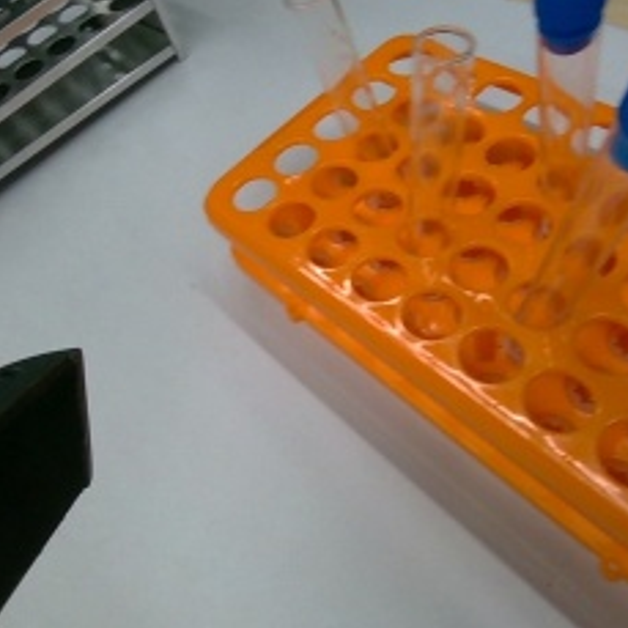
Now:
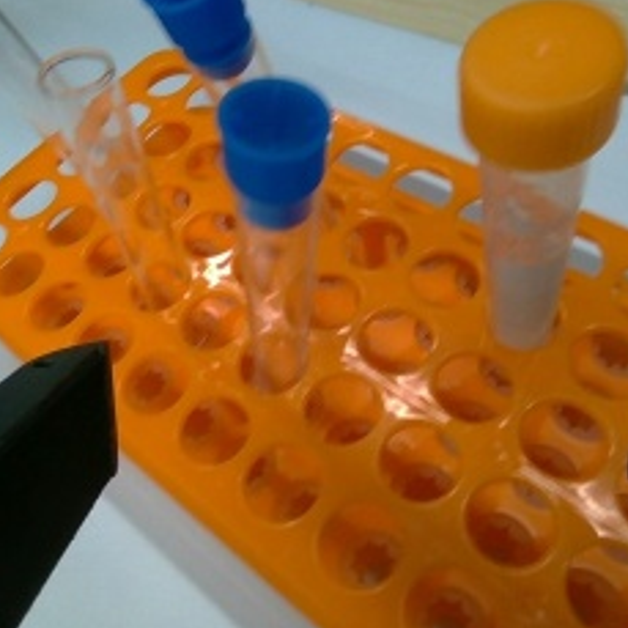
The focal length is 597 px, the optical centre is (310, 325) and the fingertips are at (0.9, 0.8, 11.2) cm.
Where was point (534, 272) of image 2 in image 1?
out of view
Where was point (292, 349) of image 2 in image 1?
[579, 286]
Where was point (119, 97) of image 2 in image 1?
[470, 68]
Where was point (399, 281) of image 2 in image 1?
out of view
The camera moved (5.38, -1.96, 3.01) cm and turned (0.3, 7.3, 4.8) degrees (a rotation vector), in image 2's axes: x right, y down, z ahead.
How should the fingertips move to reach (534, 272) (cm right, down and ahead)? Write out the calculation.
In image 1: out of view, so can't triangulate
Depth ≈ 11.2 cm
Right of the camera = (x − centre x) × depth ÷ focal length = (534 − 310) × 11.2 ÷ 597 = 4.2 cm
Down from the camera = (y − centre y) × depth ÷ focal length = (272 − 325) × 11.2 ÷ 597 = -1.0 cm
From the fingertips = (right, down, depth) − fingertips = (4.2, -1.0, 11.2) − (0.9, 0.8, 11.2) = (3.3, -1.8, 0.0) cm
Between the fingers? maybe
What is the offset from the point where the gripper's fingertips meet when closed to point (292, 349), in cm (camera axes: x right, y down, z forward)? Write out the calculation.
In image 1: (579, 286)
Lens distortion: small
With the camera's turn undone = (579, 286) rotated by (-0.3, -7.3, -4.8) degrees = (488, 273)
Shift in x = 488 − 292 = 196 px
Pixels from centre = 488 − 310 = 178 px
Depth = (focal length × move right − pixels from centre × move ahead) ÷ shift = (597 × 5.38 − 178 × 3.01) ÷ 196 = (3211.86 − 535.78) ÷ 196 = 2676.08 ÷ 196 = 13.7 cm
Right of the camera = (x − centre x) × depth ÷ focal length = (292 − 310) × 13.7 ÷ 597 = -0.4 cm
Down from the camera = (y − centre y) × depth ÷ focal length = (349 − 325) × 13.7 ÷ 597 = 0.6 cm
From the fingertips = (right, down, depth) − fingertips = (-0.4, 0.6, 13.7) − (0.9, 0.8, 11.2) = (-1.3, -0.2, 2.5) cm
Between the fingers? no
